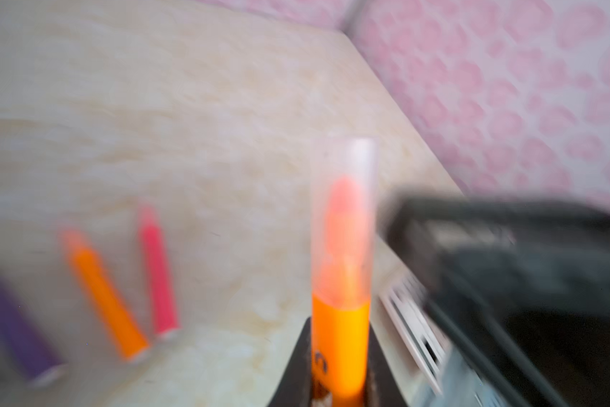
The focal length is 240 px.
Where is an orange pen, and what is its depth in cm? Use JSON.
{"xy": [125, 333], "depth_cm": 19.1}
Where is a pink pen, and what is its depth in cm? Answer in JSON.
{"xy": [166, 322], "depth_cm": 20.9}
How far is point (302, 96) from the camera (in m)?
0.483
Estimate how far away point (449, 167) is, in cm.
72.2
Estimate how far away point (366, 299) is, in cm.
6.1
